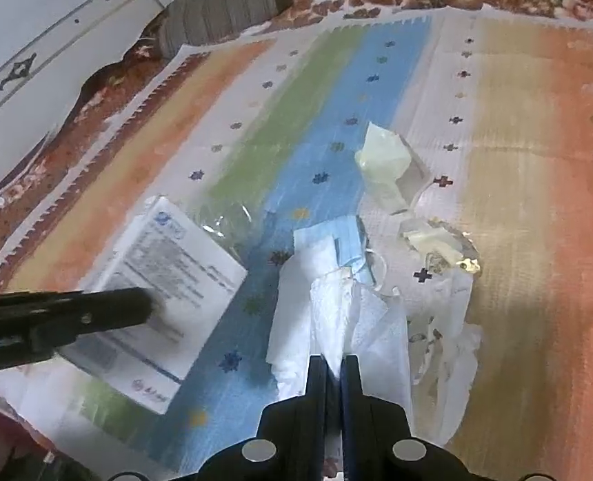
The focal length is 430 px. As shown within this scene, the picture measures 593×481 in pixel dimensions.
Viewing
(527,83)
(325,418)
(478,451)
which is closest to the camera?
(325,418)

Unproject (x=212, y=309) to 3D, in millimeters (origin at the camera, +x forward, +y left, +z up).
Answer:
(235, 48, -38)

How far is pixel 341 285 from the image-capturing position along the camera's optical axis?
130 millimetres

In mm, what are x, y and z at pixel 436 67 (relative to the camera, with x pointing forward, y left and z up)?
(587, -208, 269)

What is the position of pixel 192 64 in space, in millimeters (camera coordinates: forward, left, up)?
(956, 260, 431)

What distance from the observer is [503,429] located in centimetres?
24.9

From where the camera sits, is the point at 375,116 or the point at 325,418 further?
the point at 375,116

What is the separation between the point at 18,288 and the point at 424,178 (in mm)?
612

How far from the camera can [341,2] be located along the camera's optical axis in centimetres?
89.4

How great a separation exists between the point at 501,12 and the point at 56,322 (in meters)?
0.854

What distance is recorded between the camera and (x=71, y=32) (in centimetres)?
108.3

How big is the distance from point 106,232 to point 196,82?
435 millimetres

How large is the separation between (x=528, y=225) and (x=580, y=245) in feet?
0.178

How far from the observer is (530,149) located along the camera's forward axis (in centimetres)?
41.5

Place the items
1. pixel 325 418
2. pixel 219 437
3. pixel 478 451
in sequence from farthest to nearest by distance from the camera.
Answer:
1. pixel 219 437
2. pixel 478 451
3. pixel 325 418

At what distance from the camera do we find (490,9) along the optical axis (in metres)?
0.676

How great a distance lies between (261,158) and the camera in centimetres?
56.6

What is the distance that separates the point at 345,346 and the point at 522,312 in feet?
0.829

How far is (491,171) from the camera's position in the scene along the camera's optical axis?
414 millimetres

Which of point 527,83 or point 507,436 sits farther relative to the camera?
point 527,83

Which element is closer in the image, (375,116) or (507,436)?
(507,436)

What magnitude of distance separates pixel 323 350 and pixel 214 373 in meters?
0.271

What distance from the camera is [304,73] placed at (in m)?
0.708
